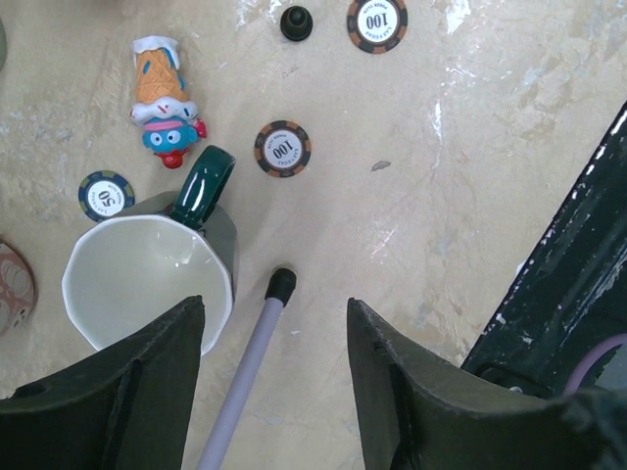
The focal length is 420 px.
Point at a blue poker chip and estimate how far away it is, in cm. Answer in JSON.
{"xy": [105, 191], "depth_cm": 30.2}
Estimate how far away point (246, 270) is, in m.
0.326
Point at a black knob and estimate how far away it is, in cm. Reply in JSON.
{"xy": [295, 22], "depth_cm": 27.5}
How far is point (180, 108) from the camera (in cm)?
25.8
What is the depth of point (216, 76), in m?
0.284
